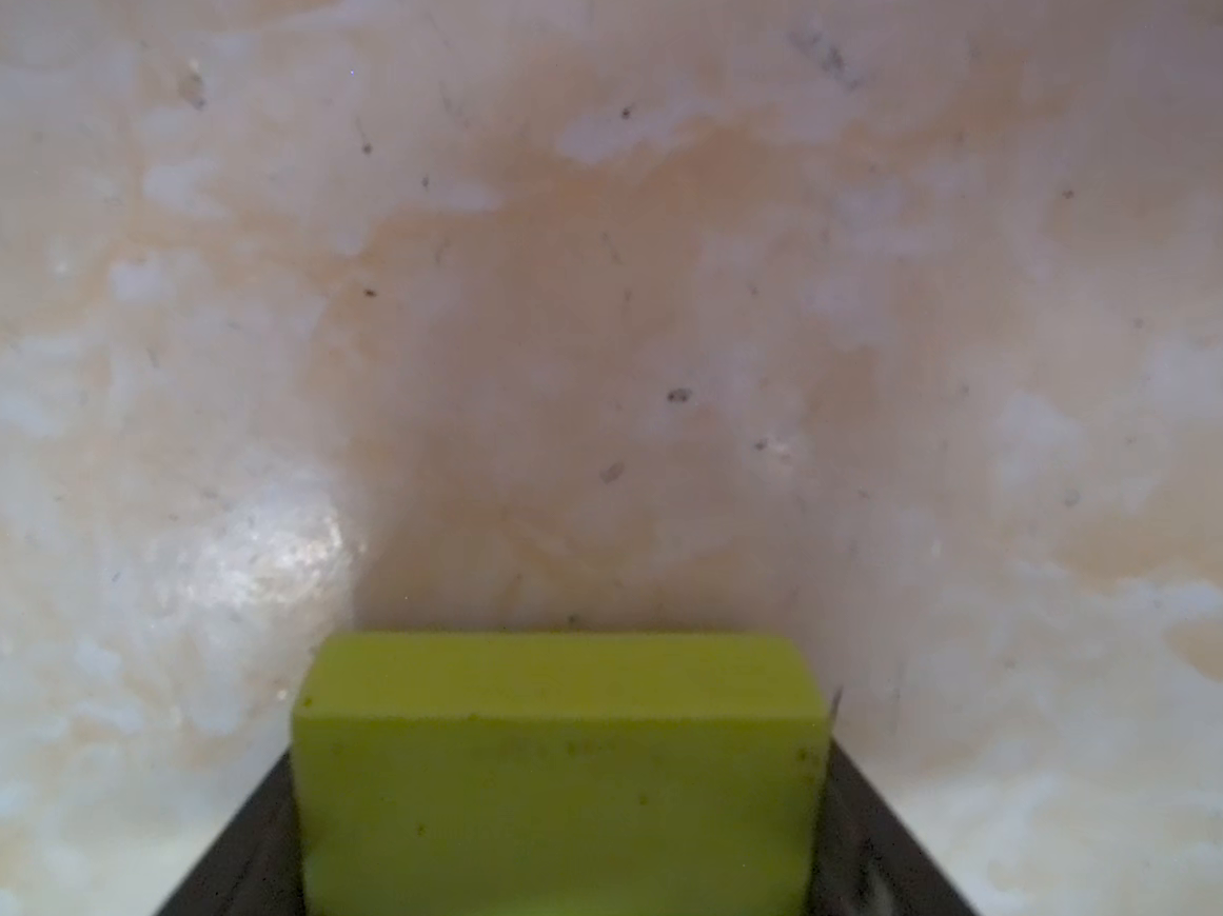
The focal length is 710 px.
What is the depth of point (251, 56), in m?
0.077
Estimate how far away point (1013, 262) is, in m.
0.083
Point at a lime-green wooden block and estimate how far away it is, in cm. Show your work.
Position in the image: (527, 776)
Edges: (295, 778), (823, 778)
Span in the image = 823 - 295 = 528 px
Physical span ~ 6.0 cm
Depth = focal length * physical span / span in the image = 710 * 6.0 / 528 = 8.1 cm
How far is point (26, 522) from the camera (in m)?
0.092
